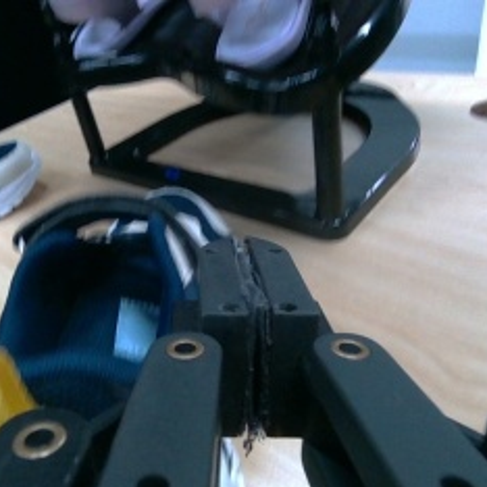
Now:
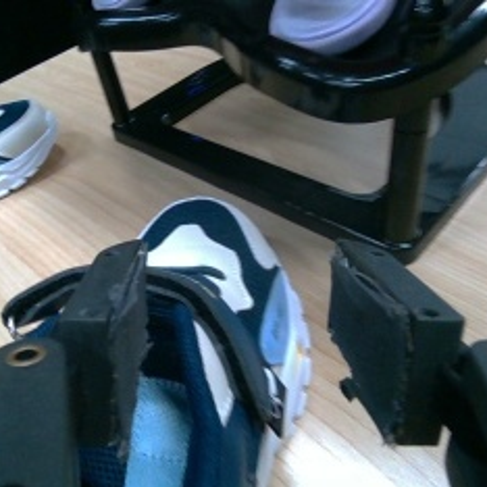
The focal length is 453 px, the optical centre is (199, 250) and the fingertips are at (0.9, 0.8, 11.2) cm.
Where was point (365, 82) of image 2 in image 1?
[287, 85]
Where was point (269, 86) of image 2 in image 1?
[217, 97]
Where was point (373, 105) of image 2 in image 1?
[296, 101]
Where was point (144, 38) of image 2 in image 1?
[117, 76]
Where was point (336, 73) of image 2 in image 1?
[265, 81]
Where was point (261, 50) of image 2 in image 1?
[210, 71]
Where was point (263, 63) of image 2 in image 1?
[211, 80]
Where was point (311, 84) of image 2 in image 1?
[248, 90]
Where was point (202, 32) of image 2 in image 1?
[165, 67]
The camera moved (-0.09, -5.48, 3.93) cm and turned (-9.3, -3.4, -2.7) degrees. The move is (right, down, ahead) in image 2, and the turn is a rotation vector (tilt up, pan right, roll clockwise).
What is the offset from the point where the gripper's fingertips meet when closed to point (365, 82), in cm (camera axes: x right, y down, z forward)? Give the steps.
Same point in image 1: (287, 85)
Lens distortion: small
Without the rotation = (287, 85) rotated by (9.3, 3.4, 2.7) degrees = (334, -2)
Disparity in y = -2 - 82 = -84 px
Pixels from centre = -2 - 250 = -252 px
Depth = (focal length * move down - pixels from centre * move ahead) / disparity = (453 * (-5.48) - (-252) * 3.93) / (-84) = (-2482.44 - (-990.36)) / (-84) = -1492.08 / (-84) = 17.8 cm
Right of the camera = (x - centre x) * depth / focal length = (365 - 199) * 17.8 / 453 = 6.5 cm
Down from the camera = (y - centre y) * depth / focal length = (82 - 250) * 17.8 / 453 = -6.6 cm
Offset = (right, down, depth) - fingertips = (6.5, -6.6, 17.8) - (0.9, 0.8, 11.2) = (5.6, -7.4, 6.6) cm
If I closed now, would that point be between the fingertips? no
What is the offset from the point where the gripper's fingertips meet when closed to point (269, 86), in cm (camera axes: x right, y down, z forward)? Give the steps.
Same point in image 1: (217, 97)
Lens distortion: small
Without the rotation = (217, 97) rotated by (9.3, 3.4, 2.7) degrees = (256, 10)
Disparity in y = 10 - 86 = -76 px
Pixels from centre = 10 - 250 = -240 px
Depth = (focal length * move down - pixels from centre * move ahead) / disparity = (453 * (-5.48) - (-240) * 3.93) / (-76) = (-2482.44 - (-943.2)) / (-76) = -1539.24 / (-76) = 20.3 cm
Right of the camera = (x - centre x) * depth / focal length = (269 - 199) * 20.3 / 453 = 3.1 cm
Down from the camera = (y - centre y) * depth / focal length = (86 - 250) * 20.3 / 453 = -7.3 cm
Offset = (right, down, depth) - fingertips = (3.1, -7.3, 20.3) - (0.9, 0.8, 11.2) = (2.2, -8.1, 9.1) cm
If I closed now, would that point be between the fingertips? no
